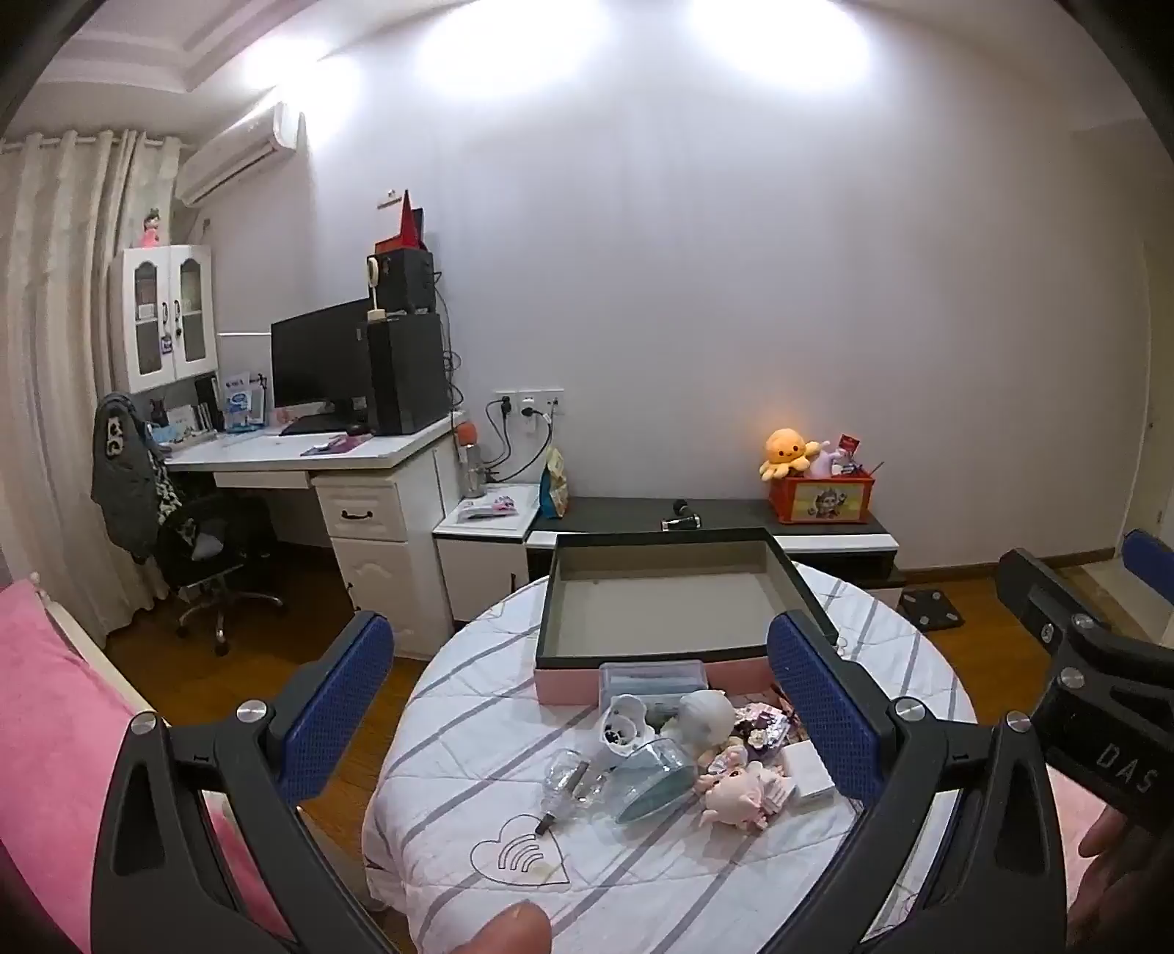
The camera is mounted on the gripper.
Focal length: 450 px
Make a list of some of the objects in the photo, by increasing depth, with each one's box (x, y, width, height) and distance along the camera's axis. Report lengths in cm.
pink plush toy: [699, 761, 96, 70]; 22.2 cm
clear plastic container: [602, 738, 95, 86]; 25.8 cm
white box: [781, 740, 53, 61]; 26.8 cm
clear plastic bottle: [536, 749, 55, 87]; 30.4 cm
clear plastic container: [599, 660, 109, 67]; 33.1 cm
open cardboard box: [535, 528, 301, 177]; 51.9 cm
pink plush toy: [806, 441, 41, 38]; 129.5 cm
black office chair: [153, 494, 132, 162]; 130.6 cm
orange octopus plush: [760, 429, 61, 52]; 131.5 cm
red storage box: [769, 473, 105, 51]; 131.7 cm
black computer monitor: [271, 299, 98, 135]; 146.4 cm

